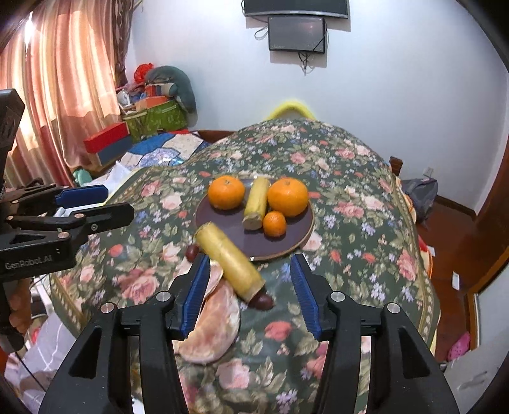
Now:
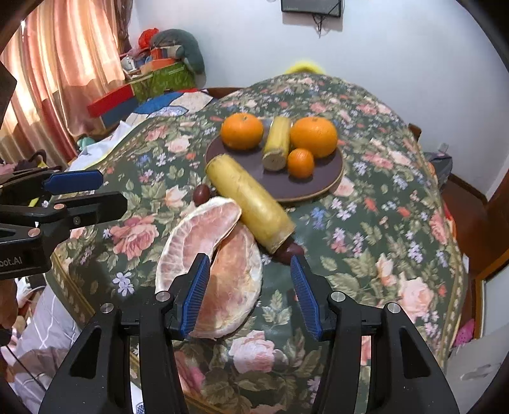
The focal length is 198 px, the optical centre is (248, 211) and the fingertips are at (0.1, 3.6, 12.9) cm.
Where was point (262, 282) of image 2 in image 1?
[240, 324]
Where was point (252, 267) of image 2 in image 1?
[231, 313]
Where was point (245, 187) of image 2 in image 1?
[225, 253]
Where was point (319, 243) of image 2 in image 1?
[287, 292]
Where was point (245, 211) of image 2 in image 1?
[226, 271]
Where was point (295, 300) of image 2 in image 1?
[266, 336]
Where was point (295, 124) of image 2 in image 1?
[271, 186]
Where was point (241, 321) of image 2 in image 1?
[224, 351]
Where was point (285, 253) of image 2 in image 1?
[258, 301]
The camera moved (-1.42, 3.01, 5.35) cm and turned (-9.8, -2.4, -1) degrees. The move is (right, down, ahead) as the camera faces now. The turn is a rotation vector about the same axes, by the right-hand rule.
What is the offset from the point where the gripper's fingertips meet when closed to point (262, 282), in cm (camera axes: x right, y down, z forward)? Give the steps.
In image 1: (240, 324)
Lens distortion: too large to triangulate
Depth ~ 16.0 cm
Right of the camera ~ 1.2 cm
Down from the camera ~ 6.1 cm
From the fingertips = (right, down, depth) - fingertips = (1.2, 6.1, 16.0) - (0.1, 3.6, 12.9) = (1.1, 2.5, 3.1) cm
If I closed now, would that point be between the fingertips? no
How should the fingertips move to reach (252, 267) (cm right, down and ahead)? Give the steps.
In image 1: (231, 313)
Lens distortion: too large to triangulate
Depth ~ 15.3 cm
Right of the camera ~ 0.3 cm
Down from the camera ~ 4.5 cm
From the fingertips = (right, down, depth) - fingertips = (0.3, 4.5, 15.3) - (0.1, 3.6, 12.9) = (0.2, 0.9, 2.4) cm
If I closed now, would that point be between the fingertips? no
